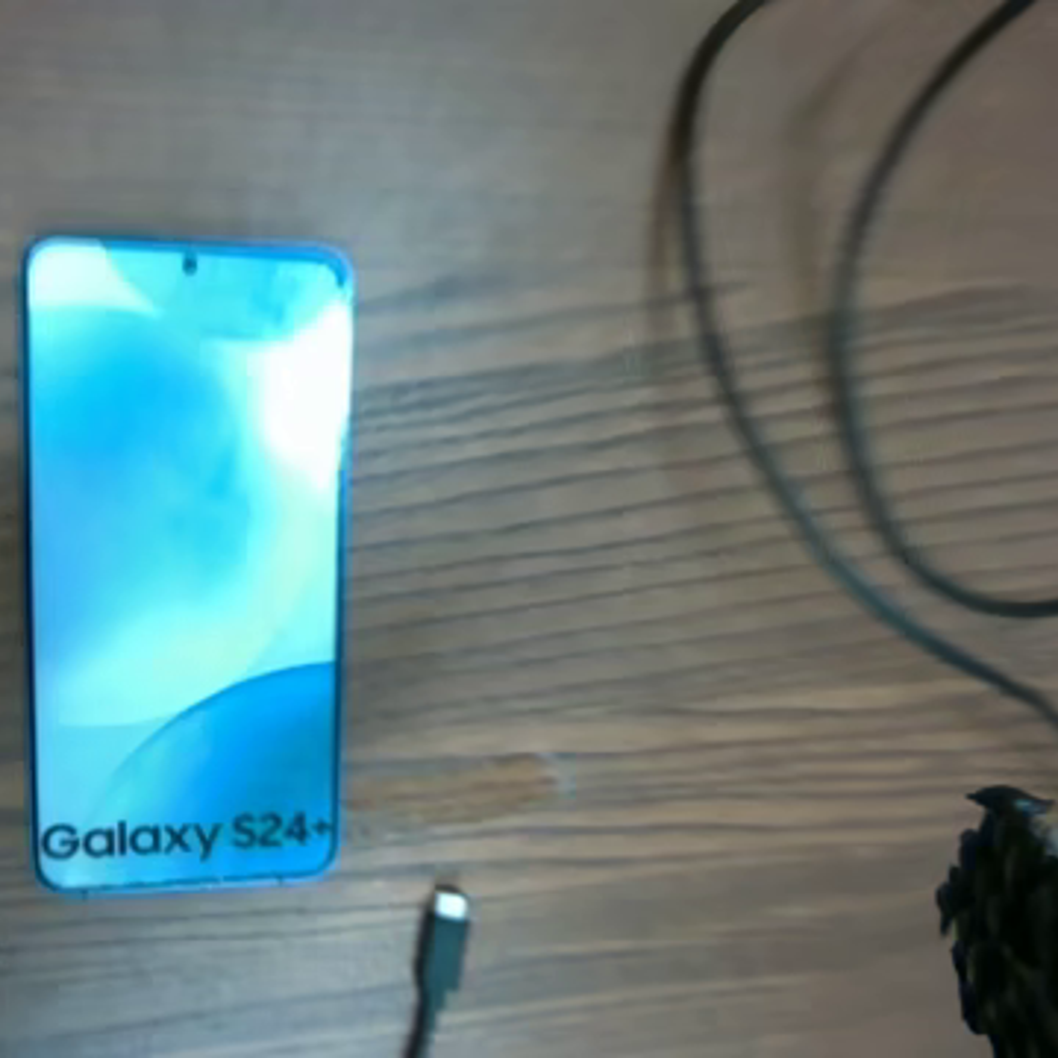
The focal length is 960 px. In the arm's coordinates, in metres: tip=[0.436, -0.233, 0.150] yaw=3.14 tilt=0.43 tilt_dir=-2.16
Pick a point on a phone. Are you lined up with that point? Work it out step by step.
Phone: pixel (192, 559)
Going straight down, the gripper lands at: (285, 609)
Gap right in the image ≈ -0.022 m
Gap up in the image ≈ 0.013 m
Image right, in the arm's axes = (cos(yaw), sin(yaw)) = (cos(3.14), sin(3.14)) = (-1.000, 0.002)
Image up, in the arm's axes = (-sin(yaw), cos(yaw)) = (-0.002, -1.000)
Move = gap right · image right + gap up · image up = -0.022 · (-1.000, 0.002) + 0.013 · (-0.002, -1.000) = (0.022, -0.013) m
Goal = tip + move = (0.436, -0.233) + (0.022, -0.013) = (0.458, -0.246) m
Distance to move = √(0.022² + (-0.013)²) = 0.026 m
Lined up (within 0.02 m)? 0.026 ≥ 0.02, so no
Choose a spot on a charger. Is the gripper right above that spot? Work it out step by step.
Charger: pixel (856, 439)
Going straight down, the gripper lands at: (285, 609)
Gap right in the image ≈ 0.165 m
Gap up in the image ≈ 0.043 m
Image right, in the arm's axes = (cos(yaw), sin(yaw)) = (cos(3.14), sin(3.14)) = (-1.000, 0.002)
Image up, in the arm's axes = (-sin(yaw), cos(yaw)) = (-0.002, -1.000)
Move = gap right · image right + gap up · image up = 0.165 · (-1.000, 0.002) + 0.043 · (-0.002, -1.000) = (-0.165, -0.043) m
Goal = tip + move = (0.436, -0.233) + (-0.165, -0.043) = (0.271, -0.276) m
Distance to move = √((-0.165)² + (-0.043)²) = 0.171 m
Lined up (within 0.02 m)? 0.171 ≥ 0.02, so no
